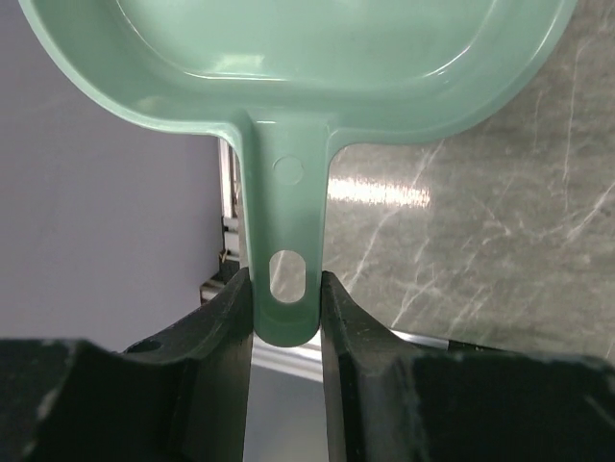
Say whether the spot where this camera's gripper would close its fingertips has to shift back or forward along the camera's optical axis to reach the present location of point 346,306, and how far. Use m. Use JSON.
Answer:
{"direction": "back", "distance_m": 0.046}

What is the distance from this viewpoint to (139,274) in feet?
1.13

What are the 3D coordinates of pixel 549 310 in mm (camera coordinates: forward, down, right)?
(332, 68, 217)

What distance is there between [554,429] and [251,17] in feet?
0.37

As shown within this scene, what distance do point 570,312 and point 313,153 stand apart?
13.03 inches

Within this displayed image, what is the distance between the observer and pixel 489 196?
31.6 cm

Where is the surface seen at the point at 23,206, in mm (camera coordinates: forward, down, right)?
(233, -17, -177)

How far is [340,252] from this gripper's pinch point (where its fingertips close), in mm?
233

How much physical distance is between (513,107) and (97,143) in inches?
12.45

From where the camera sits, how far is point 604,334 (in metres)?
0.32

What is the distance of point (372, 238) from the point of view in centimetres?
36.3

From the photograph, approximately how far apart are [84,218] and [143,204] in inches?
2.37

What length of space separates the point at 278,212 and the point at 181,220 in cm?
29.5

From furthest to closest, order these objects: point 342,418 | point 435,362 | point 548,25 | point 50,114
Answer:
point 50,114 > point 548,25 > point 342,418 > point 435,362

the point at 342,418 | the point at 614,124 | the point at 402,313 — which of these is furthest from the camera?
the point at 402,313

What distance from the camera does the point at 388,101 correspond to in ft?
0.37

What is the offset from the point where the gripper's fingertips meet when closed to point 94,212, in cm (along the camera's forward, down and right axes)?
(13.4, -3.4, -15.4)

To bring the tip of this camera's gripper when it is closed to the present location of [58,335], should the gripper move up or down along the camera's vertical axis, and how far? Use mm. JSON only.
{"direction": "down", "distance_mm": 57}

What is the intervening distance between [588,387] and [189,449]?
60 millimetres

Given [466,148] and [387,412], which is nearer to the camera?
[387,412]

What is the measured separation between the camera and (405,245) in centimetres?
35.5

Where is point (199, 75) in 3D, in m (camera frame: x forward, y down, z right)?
(0.112, -0.047, -0.032)

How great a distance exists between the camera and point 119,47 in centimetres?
10.7

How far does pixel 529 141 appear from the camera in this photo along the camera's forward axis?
293 millimetres

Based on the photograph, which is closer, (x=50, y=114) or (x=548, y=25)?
(x=548, y=25)

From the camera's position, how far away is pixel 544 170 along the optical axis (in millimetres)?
297

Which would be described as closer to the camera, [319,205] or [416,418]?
[416,418]
